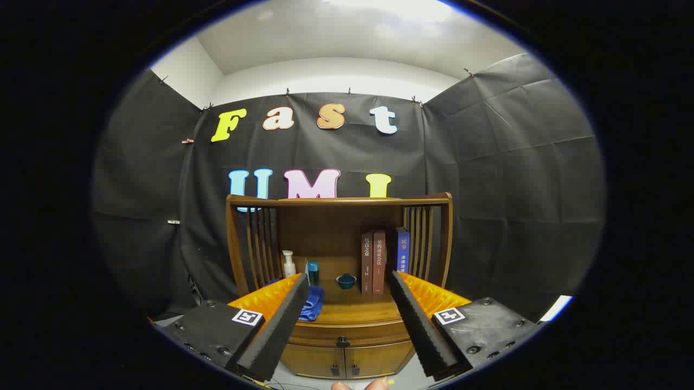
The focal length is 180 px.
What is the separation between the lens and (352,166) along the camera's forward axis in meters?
1.035

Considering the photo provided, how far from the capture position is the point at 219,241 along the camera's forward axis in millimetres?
910

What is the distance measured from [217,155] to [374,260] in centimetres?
124.1

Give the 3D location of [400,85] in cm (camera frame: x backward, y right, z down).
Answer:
(-119.5, 43.2, -117.3)

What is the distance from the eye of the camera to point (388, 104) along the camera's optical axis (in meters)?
1.125

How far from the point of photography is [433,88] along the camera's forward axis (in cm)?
123.4

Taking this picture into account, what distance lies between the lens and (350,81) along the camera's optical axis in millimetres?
1145

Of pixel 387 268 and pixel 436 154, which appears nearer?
pixel 387 268

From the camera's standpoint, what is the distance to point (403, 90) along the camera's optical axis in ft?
3.907

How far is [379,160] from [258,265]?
0.914 meters

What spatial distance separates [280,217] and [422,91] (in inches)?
63.80

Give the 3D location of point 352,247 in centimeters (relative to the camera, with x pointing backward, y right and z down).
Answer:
(-71.8, 0.6, 21.6)

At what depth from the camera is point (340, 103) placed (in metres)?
1.074

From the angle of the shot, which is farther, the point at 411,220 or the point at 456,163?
the point at 456,163

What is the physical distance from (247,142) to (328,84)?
32.13 inches

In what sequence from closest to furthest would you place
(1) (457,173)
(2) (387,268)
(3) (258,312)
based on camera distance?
1. (3) (258,312)
2. (2) (387,268)
3. (1) (457,173)

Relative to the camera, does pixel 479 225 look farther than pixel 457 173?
No

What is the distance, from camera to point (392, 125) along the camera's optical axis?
1.099m

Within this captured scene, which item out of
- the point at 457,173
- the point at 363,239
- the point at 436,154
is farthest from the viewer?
the point at 436,154

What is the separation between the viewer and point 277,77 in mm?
1077

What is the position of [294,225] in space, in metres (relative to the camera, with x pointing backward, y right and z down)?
(-0.712, -0.239, 0.113)

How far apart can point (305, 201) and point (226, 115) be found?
1307 mm

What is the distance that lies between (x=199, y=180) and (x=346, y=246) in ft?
3.721
